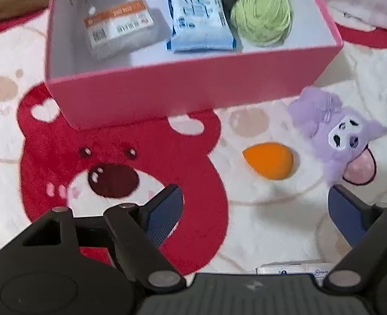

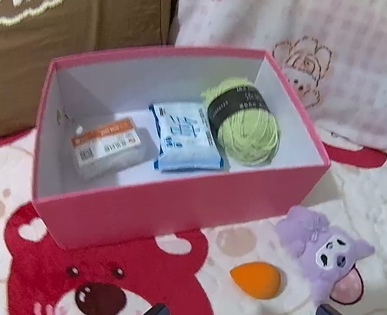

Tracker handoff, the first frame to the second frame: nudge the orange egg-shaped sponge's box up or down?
down
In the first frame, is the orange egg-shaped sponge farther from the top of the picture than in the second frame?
no
